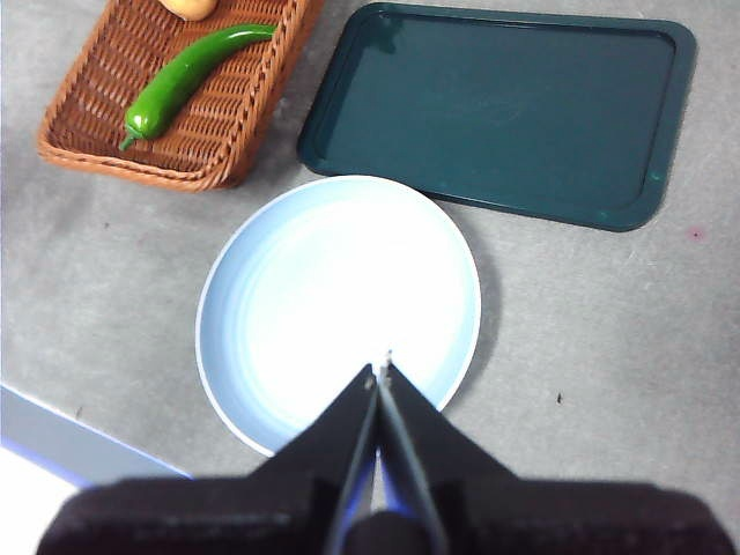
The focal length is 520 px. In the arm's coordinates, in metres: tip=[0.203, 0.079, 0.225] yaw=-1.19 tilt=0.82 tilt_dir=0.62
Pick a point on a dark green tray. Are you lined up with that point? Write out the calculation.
Dark green tray: at (497, 109)
Where the gripper would land if lowered straight down: (462, 466)
Gap right in the image ≈ 0.040 m
Gap up in the image ≈ 0.247 m
Image right, in the arm's axes = (cos(yaw), sin(yaw)) = (cos(-1.19), sin(-1.19)) = (0.372, -0.928)
Image up, in the arm's axes = (-sin(yaw), cos(yaw)) = (0.928, 0.372)
Move = gap right × image right + gap up × image up = 0.040 × (0.372, -0.928) + 0.247 × (0.928, 0.372) = (0.244, 0.055) m
Goal = tip + move = (0.203, 0.079) + (0.244, 0.055) = (0.447, 0.134) m
Distance to move = √(0.244² + 0.055²) = 0.250 m
Lined up (within 0.02 m)? 0.250 ≥ 0.02, so no
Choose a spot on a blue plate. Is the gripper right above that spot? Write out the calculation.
Blue plate: at (335, 301)
Where the gripper would land if lowered straight down: (462, 466)
Gap right in the image ≈ -0.084 m
Gap up in the image ≈ 0.112 m
Image right, in the arm's axes = (cos(yaw), sin(yaw)) = (cos(-1.19), sin(-1.19)) = (0.372, -0.928)
Image up, in the arm's axes = (-sin(yaw), cos(yaw)) = (0.928, 0.372)
Move = gap right × image right + gap up × image up = -0.084 × (0.372, -0.928) + 0.112 × (0.928, 0.372) = (0.073, 0.120) m
Goal = tip + move = (0.203, 0.079) + (0.073, 0.120) = (0.276, 0.199) m
Distance to move = √(0.073² + 0.120²) = 0.140 m
Lined up (within 0.02 m)? 0.140 ≥ 0.02, so no
